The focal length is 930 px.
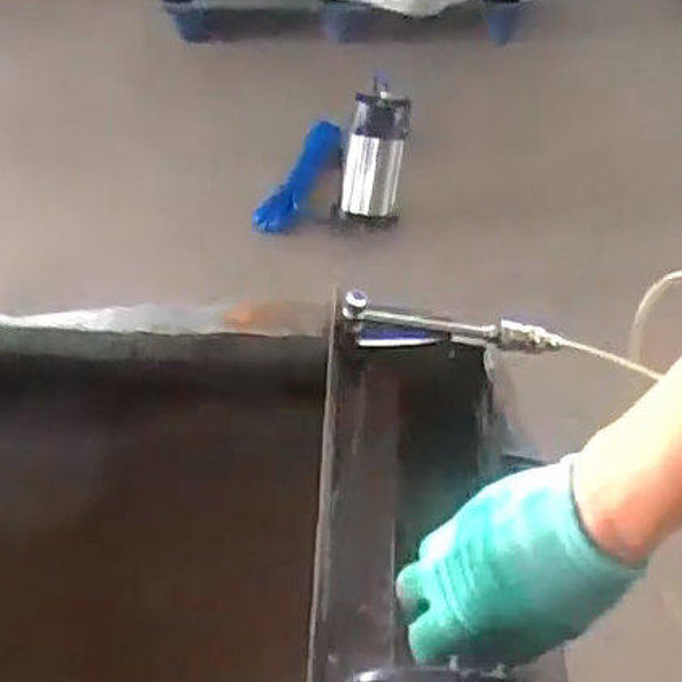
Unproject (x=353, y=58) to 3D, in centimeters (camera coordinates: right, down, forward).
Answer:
(3.4, -75.9, 245.5)

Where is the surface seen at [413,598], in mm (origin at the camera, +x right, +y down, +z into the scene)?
(42, 151, 557)

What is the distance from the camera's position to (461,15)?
2318mm

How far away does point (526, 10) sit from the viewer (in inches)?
76.69

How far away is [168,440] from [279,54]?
1.859m

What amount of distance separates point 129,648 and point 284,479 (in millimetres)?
188

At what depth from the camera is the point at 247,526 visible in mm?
800

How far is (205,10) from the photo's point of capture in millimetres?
2334

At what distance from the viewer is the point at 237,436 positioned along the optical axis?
2.640 ft

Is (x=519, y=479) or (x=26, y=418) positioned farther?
(x=26, y=418)

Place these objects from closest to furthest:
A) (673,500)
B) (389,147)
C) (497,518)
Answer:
(673,500) < (497,518) < (389,147)

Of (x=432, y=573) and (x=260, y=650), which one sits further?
(x=260, y=650)

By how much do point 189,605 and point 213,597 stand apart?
21mm

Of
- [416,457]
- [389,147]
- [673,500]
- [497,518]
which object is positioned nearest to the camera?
[673,500]

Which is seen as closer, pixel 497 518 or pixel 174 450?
pixel 497 518

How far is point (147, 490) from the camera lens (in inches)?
31.53

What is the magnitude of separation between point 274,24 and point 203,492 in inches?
71.25

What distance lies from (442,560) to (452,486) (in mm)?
221

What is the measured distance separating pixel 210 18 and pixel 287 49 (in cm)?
22.3

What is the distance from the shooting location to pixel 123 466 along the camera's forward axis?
80.1cm

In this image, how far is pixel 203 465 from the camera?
80.4 cm

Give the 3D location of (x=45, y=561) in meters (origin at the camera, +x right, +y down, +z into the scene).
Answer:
(-0.249, 0.186, 0.783)

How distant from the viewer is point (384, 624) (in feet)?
2.001
